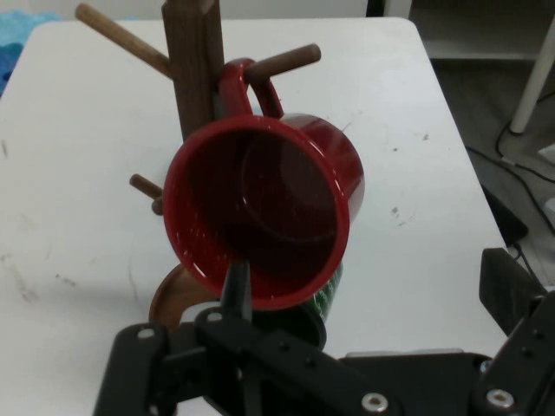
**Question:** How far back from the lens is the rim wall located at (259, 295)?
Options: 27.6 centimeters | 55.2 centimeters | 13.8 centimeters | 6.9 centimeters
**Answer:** 27.6 centimeters

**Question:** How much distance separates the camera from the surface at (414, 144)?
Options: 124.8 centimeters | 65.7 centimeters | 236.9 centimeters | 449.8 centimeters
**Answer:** 65.7 centimeters

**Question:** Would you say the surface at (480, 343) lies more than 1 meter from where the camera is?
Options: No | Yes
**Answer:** No

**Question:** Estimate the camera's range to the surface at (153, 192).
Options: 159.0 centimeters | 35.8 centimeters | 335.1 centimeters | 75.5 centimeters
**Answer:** 35.8 centimeters

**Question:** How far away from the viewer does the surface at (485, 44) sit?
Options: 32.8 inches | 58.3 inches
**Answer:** 58.3 inches

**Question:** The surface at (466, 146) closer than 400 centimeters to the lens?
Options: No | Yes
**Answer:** Yes

